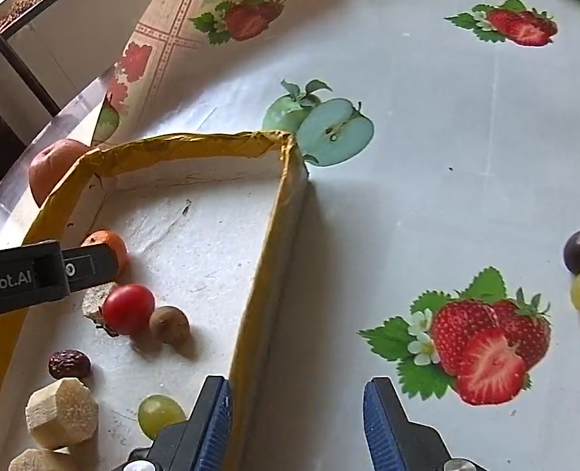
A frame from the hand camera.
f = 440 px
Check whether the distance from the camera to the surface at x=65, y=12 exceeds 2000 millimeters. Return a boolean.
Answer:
False
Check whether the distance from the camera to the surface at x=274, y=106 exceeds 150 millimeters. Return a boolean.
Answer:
True
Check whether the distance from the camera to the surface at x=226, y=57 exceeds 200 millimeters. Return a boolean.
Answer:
True
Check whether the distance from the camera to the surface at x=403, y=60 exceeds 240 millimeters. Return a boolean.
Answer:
True
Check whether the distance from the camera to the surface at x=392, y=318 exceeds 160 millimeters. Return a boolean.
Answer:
True
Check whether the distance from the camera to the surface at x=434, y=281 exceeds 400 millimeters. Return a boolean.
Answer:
False
